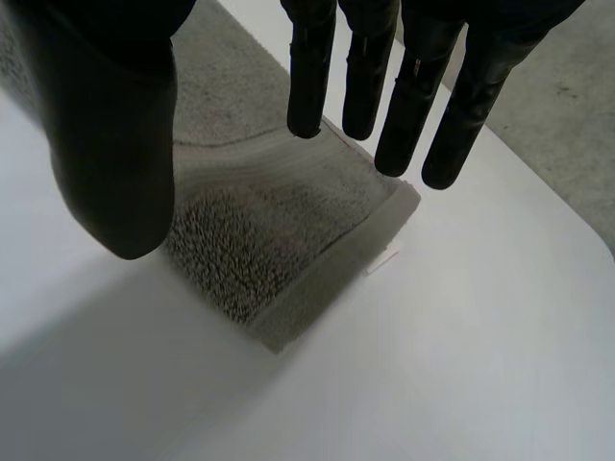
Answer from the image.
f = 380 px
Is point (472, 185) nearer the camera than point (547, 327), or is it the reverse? point (547, 327)
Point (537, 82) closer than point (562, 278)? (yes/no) no
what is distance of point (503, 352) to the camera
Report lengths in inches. 12.1 inches
